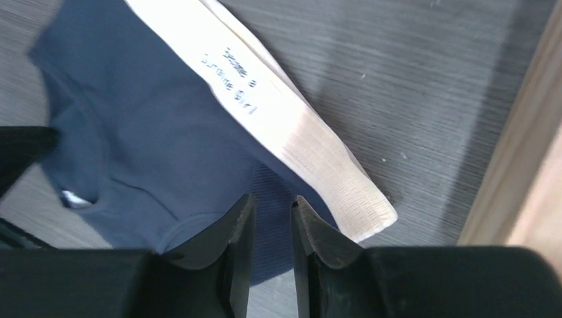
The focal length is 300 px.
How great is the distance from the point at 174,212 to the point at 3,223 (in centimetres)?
25.9

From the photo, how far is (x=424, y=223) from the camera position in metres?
0.185

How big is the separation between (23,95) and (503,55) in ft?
1.182

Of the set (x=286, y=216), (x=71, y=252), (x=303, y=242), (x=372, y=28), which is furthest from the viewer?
(x=286, y=216)

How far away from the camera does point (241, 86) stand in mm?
185

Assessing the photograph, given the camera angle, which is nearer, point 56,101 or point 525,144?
point 525,144

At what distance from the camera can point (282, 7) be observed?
174 millimetres

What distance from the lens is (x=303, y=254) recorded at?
94 mm

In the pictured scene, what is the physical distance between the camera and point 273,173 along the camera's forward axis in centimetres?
20.3

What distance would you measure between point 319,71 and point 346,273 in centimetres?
15.1

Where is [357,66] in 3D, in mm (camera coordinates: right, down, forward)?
(43, -52, 171)

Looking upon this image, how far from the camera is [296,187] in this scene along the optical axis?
19.6 cm

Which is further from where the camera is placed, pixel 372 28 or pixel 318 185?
pixel 318 185

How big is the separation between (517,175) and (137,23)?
236mm

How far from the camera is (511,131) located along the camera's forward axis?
0.477 ft

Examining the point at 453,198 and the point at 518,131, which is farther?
the point at 453,198

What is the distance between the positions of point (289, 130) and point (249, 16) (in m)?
0.073

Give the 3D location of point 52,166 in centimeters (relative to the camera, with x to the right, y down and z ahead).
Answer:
(-20.6, 0.7, 26.5)

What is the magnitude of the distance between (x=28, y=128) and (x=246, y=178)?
18.2 cm

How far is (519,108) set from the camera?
144 millimetres

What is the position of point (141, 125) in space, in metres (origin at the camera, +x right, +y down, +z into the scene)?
(-0.106, -0.026, 0.226)

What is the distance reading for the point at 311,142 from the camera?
182 mm

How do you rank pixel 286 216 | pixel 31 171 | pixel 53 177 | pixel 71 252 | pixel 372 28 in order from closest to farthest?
pixel 71 252 → pixel 372 28 → pixel 286 216 → pixel 53 177 → pixel 31 171
